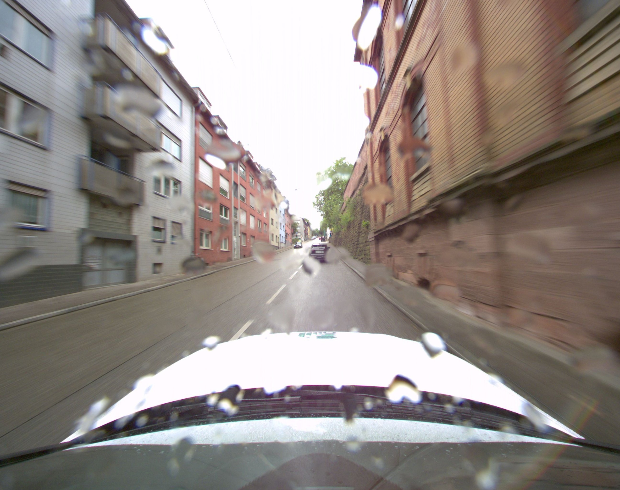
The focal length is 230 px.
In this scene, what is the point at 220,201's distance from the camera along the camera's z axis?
831 inches

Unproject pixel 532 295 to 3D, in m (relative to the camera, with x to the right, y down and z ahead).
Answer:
(3.18, 0.75, 3.39)

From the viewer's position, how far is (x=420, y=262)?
694cm

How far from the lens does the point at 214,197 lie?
19719 mm

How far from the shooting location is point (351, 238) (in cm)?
2593

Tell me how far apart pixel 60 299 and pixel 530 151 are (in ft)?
40.1

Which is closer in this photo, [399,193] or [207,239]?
[399,193]

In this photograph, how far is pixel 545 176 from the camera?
10.0ft

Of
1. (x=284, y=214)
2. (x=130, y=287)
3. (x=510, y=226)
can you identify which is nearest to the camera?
(x=510, y=226)

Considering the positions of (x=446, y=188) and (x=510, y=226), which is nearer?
(x=510, y=226)

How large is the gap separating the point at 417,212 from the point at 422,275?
1856 mm

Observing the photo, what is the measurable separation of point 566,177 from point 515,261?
52.5 inches

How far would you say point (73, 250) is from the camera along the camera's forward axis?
27.6 feet

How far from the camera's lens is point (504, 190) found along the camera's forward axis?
3753mm

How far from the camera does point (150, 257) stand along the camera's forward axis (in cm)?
1221

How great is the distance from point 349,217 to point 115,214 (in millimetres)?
20512

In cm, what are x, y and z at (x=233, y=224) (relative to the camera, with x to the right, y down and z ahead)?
(-823, -194, 2362)

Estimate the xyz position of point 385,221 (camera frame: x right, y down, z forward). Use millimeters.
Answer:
(3313, -1016, 10812)

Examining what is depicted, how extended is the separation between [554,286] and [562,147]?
1722mm

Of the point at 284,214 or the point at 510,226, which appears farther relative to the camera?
the point at 284,214

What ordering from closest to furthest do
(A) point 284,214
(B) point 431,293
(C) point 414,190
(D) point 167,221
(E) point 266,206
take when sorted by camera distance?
(B) point 431,293 < (C) point 414,190 < (D) point 167,221 < (E) point 266,206 < (A) point 284,214

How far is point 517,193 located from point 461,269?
171cm

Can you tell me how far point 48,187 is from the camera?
7733 mm
